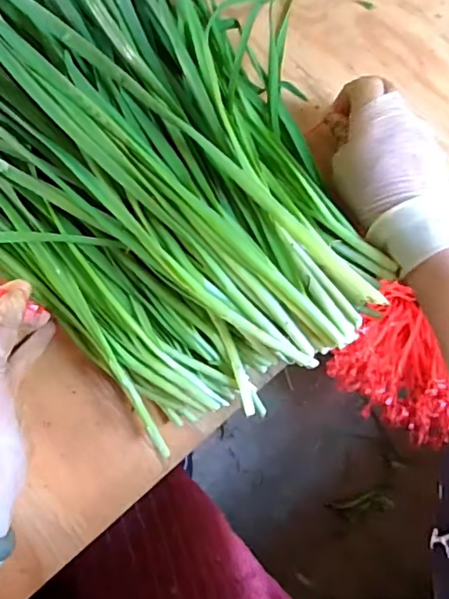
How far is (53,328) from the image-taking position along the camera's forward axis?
1.165ft

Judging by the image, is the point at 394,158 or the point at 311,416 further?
the point at 311,416

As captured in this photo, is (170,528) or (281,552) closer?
(170,528)

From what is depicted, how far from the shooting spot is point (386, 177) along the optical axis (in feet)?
1.147

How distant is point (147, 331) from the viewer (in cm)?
32.3

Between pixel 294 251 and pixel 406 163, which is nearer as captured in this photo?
pixel 294 251

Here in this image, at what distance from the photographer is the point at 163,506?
0.390 m

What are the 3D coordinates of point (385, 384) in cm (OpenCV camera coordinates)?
(19.5, 10.4, 69.5)

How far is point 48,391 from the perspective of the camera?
352 millimetres

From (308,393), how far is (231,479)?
0.187 m

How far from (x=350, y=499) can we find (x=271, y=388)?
205mm

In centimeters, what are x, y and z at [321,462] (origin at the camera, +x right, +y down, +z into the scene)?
(14.9, 26.0, 88.6)

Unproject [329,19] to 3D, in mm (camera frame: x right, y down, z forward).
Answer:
(87, -240, 450)

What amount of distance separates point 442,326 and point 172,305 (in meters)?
0.157

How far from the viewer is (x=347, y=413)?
89.8cm

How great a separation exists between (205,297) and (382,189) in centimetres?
14.1

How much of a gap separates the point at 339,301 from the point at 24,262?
0.196 m

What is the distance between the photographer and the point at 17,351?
0.345m

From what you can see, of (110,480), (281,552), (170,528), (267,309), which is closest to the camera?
(267,309)

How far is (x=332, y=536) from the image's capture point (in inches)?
34.14

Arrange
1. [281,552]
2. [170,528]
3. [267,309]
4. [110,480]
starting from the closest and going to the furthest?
[267,309], [110,480], [170,528], [281,552]

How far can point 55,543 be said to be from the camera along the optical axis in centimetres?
33.5

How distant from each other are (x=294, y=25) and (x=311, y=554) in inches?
29.75
